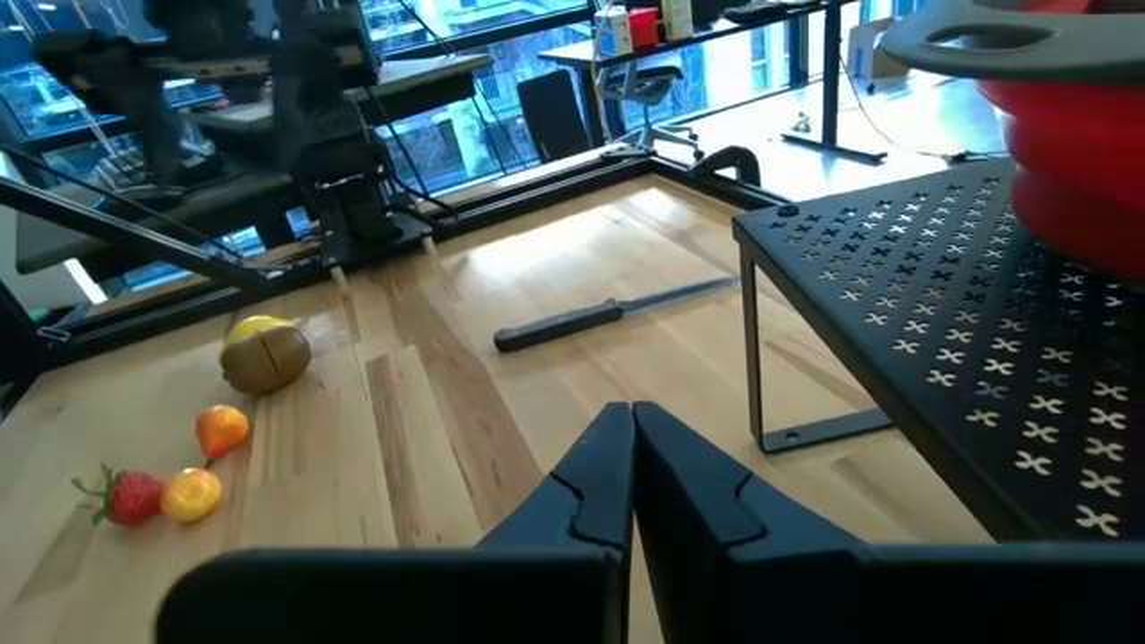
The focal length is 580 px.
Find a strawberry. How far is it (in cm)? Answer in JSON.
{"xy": [129, 494], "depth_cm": 36.0}
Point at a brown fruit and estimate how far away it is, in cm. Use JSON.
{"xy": [263, 360], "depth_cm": 46.1}
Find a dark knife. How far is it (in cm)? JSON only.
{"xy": [514, 338], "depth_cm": 46.2}
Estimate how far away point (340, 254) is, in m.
0.66
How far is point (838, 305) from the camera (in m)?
0.19
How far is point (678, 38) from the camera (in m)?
2.33
